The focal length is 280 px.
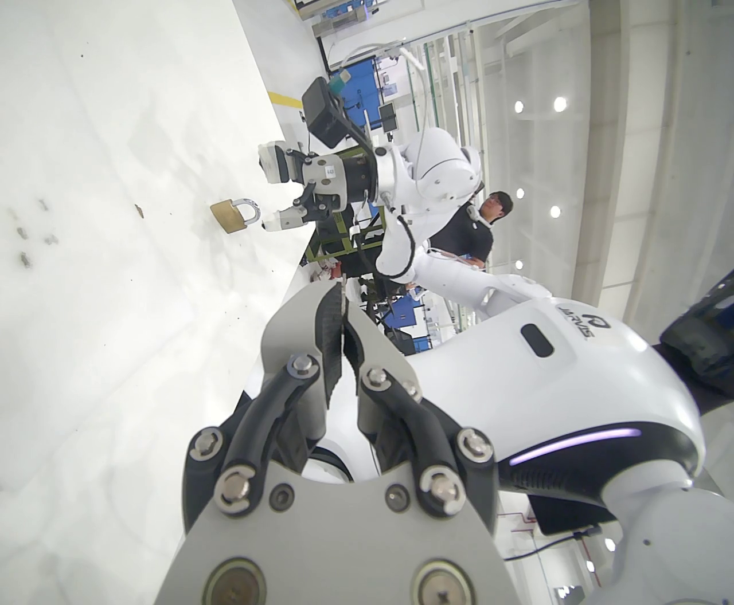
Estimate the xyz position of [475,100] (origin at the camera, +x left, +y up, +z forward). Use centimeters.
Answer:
(-220.4, 351.7, 451.5)

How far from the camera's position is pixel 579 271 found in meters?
4.626

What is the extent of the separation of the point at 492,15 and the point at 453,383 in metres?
5.634

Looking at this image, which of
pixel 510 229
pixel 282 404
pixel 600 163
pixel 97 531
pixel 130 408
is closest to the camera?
pixel 282 404

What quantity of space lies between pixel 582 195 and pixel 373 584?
18.367ft

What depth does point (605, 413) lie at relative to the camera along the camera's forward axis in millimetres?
289

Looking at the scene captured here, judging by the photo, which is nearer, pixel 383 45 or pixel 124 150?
pixel 124 150

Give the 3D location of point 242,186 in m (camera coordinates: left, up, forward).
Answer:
(0.182, 0.207, 0.472)

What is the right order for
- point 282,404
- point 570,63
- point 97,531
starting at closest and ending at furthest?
point 282,404 < point 97,531 < point 570,63

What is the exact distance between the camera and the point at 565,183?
161.61 inches

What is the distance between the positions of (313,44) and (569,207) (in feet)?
16.252

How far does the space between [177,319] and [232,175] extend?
11.06 inches

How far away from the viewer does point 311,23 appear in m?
4.319

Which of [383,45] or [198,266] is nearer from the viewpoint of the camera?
[198,266]

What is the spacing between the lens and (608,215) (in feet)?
12.502

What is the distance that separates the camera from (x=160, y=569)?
0.211 m

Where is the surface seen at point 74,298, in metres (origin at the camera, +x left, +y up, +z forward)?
(0.206, 0.005, 0.195)

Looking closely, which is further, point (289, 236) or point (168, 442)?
point (289, 236)

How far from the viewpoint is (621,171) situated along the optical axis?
346.4cm

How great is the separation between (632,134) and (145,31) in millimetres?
5309

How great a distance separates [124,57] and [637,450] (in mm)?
715

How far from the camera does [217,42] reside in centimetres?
46.0

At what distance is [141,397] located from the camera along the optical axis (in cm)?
23.3
